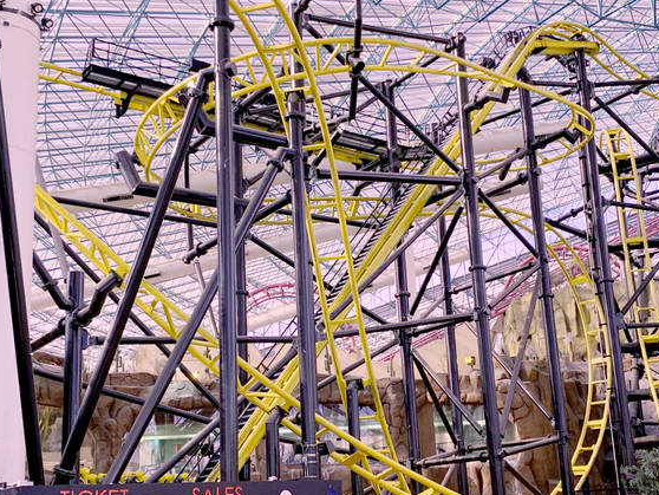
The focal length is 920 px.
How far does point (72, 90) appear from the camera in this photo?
1423 inches

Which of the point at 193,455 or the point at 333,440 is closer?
the point at 193,455

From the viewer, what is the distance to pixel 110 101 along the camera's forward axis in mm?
37428

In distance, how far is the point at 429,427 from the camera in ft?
102

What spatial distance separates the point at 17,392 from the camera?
13488 mm

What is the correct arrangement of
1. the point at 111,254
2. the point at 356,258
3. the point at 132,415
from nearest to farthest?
1. the point at 111,254
2. the point at 356,258
3. the point at 132,415

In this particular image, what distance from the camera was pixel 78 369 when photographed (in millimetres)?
14975

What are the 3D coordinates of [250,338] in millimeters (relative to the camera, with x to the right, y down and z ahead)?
(-1295, 1498, 14998)

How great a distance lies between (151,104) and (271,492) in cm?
1029

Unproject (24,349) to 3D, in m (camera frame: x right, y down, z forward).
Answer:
(-3.97, 1.32, 11.80)

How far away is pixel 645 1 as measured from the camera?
40.2 m

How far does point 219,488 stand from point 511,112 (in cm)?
1399

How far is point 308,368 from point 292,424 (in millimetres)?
5179

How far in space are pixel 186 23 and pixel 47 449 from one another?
1619cm

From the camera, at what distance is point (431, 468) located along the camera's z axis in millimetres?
27760

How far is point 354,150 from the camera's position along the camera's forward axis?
21489 mm

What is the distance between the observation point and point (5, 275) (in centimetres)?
1370

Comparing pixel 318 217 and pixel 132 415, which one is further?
pixel 132 415

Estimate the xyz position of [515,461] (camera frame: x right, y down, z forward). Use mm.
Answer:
(5951, 6855, 29235)

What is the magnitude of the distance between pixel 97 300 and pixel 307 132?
592cm

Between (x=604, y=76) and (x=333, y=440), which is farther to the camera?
(x=604, y=76)

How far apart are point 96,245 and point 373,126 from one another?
9.42 metres

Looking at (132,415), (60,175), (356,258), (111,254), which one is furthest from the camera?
(60,175)
